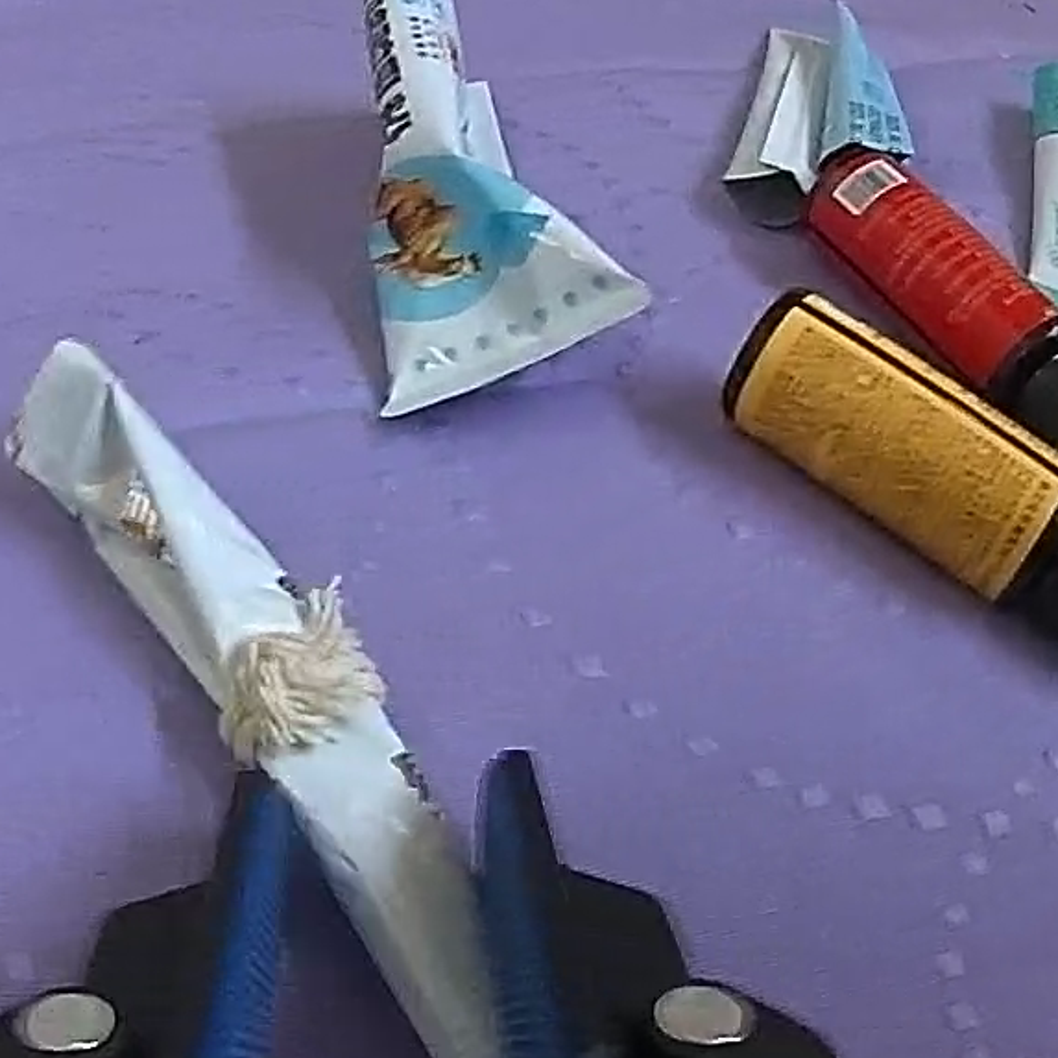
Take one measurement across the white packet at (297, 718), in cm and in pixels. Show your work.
Real span ≈ 1.8 cm
Opposite edges: (241, 758), (371, 667)
Span in pixels = √((371 − 241)² + (758 − 667)²) = 159 px
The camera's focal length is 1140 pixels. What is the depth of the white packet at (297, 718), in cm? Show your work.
Distance from the camera = focal length × real span ÷ span in pixels = 1140 × 1.8 ÷ 159 = 12.9 cm
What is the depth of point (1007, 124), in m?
0.234
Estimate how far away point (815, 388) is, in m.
0.150
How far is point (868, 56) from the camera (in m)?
0.221
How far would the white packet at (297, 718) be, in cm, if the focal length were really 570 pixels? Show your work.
Distance from the camera = focal length × real span ÷ span in pixels = 570 × 1.8 ÷ 159 = 6.5 cm
